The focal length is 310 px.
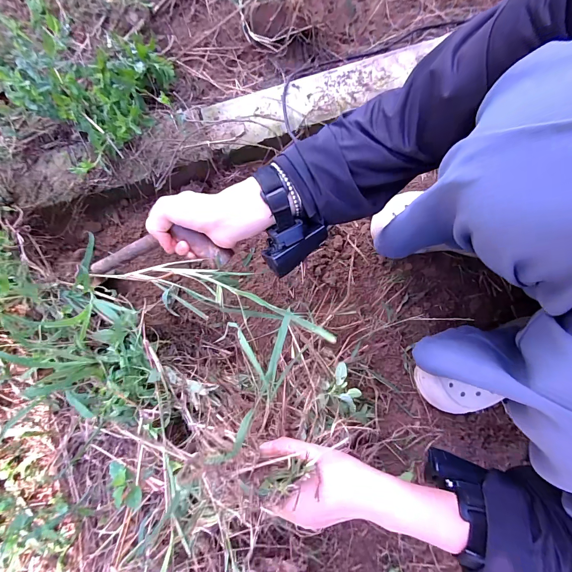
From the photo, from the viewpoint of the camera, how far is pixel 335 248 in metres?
0.523

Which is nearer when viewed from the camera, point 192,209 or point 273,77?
point 192,209

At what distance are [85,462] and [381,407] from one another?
446mm

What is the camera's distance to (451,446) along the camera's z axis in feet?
1.561

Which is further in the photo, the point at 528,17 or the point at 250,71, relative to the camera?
the point at 250,71

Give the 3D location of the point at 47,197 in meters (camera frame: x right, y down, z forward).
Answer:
(-0.349, -0.130, 0.456)

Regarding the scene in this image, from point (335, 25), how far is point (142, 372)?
69.0 cm

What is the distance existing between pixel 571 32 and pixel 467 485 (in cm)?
35.5

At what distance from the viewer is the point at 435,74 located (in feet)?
0.825

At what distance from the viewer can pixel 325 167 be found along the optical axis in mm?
303

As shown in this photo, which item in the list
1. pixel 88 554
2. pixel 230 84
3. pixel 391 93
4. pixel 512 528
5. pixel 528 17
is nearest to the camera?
pixel 528 17

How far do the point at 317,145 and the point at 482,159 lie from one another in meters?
0.165

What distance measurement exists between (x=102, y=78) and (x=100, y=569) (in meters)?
0.664

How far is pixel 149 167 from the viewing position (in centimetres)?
46.3

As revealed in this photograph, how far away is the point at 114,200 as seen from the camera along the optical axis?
0.499m

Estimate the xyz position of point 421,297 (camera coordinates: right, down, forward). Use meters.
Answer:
(0.223, 0.019, 0.517)

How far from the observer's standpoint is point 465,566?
25.8 cm

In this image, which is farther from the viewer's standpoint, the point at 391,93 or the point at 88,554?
the point at 88,554

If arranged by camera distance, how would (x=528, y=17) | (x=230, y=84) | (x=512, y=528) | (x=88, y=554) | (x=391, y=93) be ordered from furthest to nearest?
(x=230, y=84), (x=88, y=554), (x=391, y=93), (x=512, y=528), (x=528, y=17)

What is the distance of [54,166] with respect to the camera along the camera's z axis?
46.3cm

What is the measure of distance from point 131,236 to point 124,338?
191 mm

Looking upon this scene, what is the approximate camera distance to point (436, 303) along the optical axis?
519 mm

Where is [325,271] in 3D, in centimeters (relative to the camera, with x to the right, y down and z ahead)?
(6.5, -2.3, 51.7)
